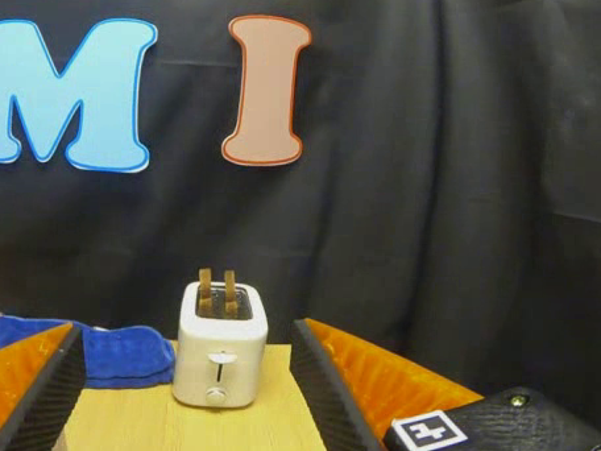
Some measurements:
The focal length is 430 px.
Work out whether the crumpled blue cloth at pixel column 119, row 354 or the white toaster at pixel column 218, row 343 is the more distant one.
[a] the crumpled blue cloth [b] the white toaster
a
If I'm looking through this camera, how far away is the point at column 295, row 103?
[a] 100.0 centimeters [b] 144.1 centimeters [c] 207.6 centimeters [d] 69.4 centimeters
d
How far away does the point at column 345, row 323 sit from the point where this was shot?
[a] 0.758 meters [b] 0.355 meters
a
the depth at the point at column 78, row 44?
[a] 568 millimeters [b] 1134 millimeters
a
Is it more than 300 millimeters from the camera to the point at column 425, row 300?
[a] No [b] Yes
b
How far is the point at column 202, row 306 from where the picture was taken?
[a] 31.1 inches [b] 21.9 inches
b
